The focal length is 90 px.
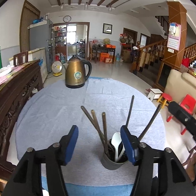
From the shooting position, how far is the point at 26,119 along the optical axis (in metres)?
0.361

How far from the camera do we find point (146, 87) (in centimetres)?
221.3

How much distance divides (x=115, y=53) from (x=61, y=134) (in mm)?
4980

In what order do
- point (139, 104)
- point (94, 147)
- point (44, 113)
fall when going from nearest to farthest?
point (94, 147) < point (44, 113) < point (139, 104)

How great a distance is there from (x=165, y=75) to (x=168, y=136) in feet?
5.067

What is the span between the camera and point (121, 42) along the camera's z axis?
4.178m

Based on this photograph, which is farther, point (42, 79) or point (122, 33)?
point (122, 33)

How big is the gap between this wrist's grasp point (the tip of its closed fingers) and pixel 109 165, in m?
0.159

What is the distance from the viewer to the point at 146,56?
9.100 feet

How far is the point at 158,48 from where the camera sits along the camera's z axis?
2.688 m

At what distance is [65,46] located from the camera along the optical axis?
145.99 inches

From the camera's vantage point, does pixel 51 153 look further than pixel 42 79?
No

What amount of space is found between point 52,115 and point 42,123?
0.214ft

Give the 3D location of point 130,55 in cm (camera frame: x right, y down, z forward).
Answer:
(166.1, -220.6, 426.7)

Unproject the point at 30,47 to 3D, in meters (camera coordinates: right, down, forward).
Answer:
(-2.008, -1.540, 1.911)

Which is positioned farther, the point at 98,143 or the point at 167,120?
the point at 167,120

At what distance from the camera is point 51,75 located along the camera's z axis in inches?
97.67

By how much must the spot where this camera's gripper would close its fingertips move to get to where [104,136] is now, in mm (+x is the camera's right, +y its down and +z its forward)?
(10, 24, 23)

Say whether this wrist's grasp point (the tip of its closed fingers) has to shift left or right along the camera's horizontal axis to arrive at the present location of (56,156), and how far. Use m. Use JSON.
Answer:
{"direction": "left", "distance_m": 0.036}

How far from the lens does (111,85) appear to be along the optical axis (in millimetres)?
718

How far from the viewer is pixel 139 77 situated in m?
2.818

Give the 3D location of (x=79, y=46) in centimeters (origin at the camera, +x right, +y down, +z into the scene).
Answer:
(-93.4, -260.7, 413.7)

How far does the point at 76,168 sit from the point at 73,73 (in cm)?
54.4

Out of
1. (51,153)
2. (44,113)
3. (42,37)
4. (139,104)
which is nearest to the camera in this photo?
(51,153)

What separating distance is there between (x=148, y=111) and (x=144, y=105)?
2.26 inches

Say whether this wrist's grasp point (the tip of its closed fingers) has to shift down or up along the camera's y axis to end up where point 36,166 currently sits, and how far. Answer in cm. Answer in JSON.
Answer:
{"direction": "down", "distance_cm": 1.8}

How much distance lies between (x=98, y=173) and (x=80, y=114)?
279 mm
